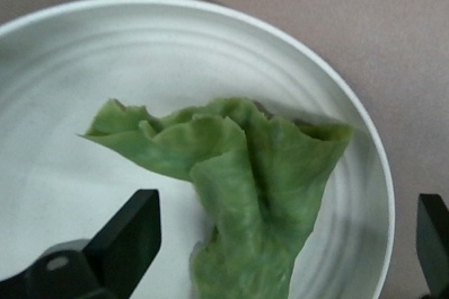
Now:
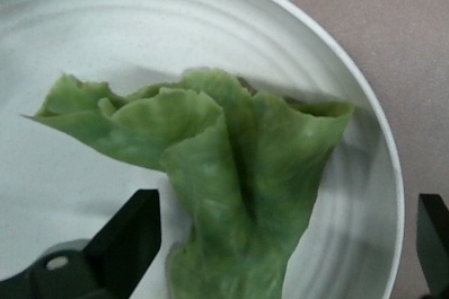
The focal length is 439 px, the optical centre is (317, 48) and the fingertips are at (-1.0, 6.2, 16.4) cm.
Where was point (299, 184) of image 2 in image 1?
[307, 195]
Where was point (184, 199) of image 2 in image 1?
[209, 206]
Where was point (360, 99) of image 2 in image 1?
[359, 123]
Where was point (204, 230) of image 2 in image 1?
[227, 233]
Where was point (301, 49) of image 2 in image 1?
[309, 79]
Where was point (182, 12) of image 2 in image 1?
[209, 48]
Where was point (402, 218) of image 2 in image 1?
[393, 224]
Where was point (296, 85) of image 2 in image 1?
[304, 108]
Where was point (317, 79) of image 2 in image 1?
[322, 104]
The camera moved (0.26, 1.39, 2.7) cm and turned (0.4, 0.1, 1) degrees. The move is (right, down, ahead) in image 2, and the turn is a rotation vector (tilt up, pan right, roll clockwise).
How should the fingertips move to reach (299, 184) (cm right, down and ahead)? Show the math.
Match in image 1: (307, 195)
Lens distortion: small, but the point shifts too little to triangulate reliably
Depth ≈ 14.7 cm
Right of the camera = (x - centre x) × depth / focal length = (299 - 317) × 14.7 / 439 = -0.6 cm
Down from the camera = (y - centre y) × depth / focal length = (184 - 48) × 14.7 / 439 = 4.6 cm
Offset = (right, down, depth) - fingertips = (-0.6, 4.6, 14.7) - (-1.0, 6.2, 16.4) = (0.4, -1.6, -1.7) cm
Would closing now pinch that exact spot? maybe
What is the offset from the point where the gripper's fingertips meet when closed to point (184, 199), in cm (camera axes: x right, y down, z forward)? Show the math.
Match in image 1: (209, 206)
Lens distortion: small
Corrected for the turn = (209, 206) rotated by (-0.4, -0.1, -1) degrees = (211, 211)
Disparity in x = 211 - 184 = 27 px
Pixels from centre = 211 - 317 = -106 px
Depth = (focal length × move right - pixels from centre × move ahead) / disparity = (439 × 0.26 - (-106) × 2.7) / 27 = (114.14 - (-286.2)) / 27 = 400.34 / 27 = 14.8 cm
Right of the camera = (x - centre x) × depth / focal length = (184 - 317) × 14.8 / 439 = -4.5 cm
Down from the camera = (y - centre y) × depth / focal length = (199 - 48) × 14.8 / 439 = 5.1 cm
Offset = (right, down, depth) - fingertips = (-4.5, 5.1, 14.8) - (-1.0, 6.2, 16.4) = (-3.5, -1.1, -1.6) cm
Would closing now pinch that exact spot? maybe
